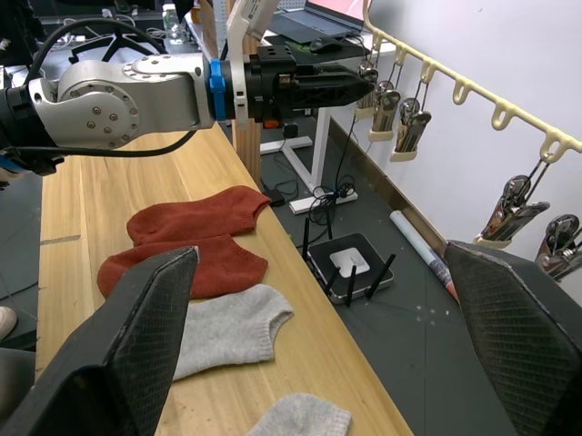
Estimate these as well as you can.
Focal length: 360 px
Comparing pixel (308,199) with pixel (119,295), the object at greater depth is pixel (308,199).
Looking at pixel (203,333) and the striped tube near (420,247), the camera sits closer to pixel (203,333).
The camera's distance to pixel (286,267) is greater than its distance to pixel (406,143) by 15 centimetres.
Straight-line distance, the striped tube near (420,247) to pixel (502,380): 130 centimetres.
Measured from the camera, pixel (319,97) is 31 centimetres away.
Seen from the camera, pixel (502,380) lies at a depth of 8 centimetres.
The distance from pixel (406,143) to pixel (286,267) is 23 centimetres.
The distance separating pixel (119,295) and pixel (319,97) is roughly 28 centimetres.
